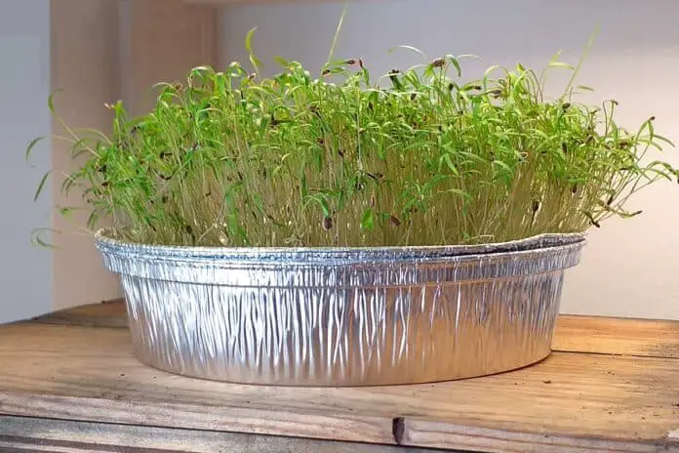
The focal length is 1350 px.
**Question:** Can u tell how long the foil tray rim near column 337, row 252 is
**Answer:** 0.217 m.

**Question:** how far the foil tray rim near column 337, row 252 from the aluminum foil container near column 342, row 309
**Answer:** 0.031 m.

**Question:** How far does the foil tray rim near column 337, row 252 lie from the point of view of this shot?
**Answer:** 0.594 m.

